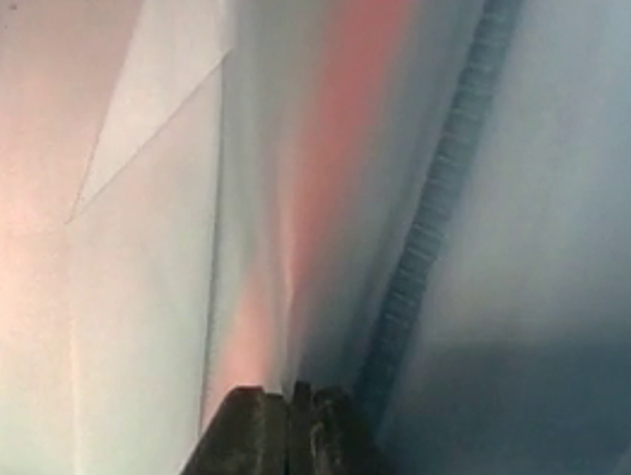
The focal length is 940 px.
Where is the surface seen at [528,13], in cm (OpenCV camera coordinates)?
(2.0, -2.1, 8.7)

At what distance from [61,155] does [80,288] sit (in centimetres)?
1.5

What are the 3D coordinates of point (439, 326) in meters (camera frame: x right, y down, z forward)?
(0.012, 0.008, 0.096)

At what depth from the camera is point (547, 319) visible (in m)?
0.09

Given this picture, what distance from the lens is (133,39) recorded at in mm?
97

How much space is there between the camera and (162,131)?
3.82 inches

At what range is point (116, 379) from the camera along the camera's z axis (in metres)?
0.10

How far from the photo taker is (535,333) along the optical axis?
0.296ft

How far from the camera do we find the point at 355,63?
89 millimetres

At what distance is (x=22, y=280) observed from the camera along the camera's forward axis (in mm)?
108

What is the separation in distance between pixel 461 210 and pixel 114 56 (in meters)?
0.04

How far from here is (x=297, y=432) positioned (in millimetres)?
86

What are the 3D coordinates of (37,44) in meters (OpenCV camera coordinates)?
(-0.032, -0.022, 0.105)

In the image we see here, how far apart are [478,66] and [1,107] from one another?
0.06 meters

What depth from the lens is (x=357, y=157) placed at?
0.301 feet

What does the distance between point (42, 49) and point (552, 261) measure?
60 millimetres

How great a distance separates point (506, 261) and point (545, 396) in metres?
0.01

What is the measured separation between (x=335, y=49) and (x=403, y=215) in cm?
1.8
